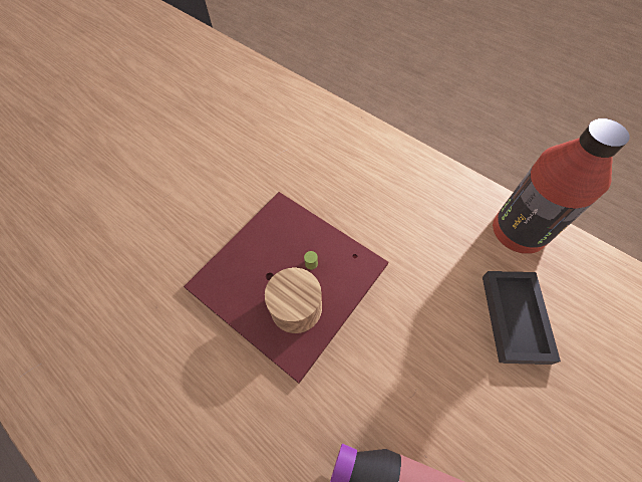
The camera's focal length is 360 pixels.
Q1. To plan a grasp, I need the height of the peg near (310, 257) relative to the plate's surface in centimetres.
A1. 1.6 centimetres

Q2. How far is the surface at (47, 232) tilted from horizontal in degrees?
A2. 0 degrees

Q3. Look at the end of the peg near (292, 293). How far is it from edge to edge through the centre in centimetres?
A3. 5.3 centimetres

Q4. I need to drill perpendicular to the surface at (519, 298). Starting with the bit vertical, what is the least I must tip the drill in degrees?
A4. 0 degrees

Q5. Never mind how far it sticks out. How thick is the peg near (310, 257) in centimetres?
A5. 1.4 centimetres

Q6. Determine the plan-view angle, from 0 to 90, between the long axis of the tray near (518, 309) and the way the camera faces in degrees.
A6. 4 degrees

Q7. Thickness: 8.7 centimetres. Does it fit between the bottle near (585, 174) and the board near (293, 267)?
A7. yes

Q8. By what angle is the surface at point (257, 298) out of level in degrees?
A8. 0 degrees

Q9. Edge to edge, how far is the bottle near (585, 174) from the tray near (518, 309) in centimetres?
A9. 3.0 centimetres

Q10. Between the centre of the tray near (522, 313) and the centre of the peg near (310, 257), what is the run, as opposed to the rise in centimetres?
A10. 21.8 centimetres

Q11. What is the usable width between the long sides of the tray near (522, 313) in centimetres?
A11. 3.6 centimetres

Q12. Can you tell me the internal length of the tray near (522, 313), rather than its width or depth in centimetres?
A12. 7.6 centimetres

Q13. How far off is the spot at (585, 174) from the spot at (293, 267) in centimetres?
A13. 28.2 centimetres

